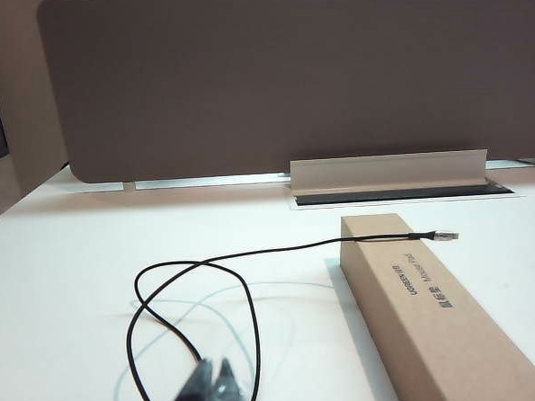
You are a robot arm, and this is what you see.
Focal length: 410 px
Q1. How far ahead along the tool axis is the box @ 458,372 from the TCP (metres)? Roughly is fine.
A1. approximately 0.11 m

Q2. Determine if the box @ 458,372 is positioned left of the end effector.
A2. no

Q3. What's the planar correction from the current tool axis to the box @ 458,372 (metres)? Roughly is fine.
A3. right 0.13 m; down 0.13 m

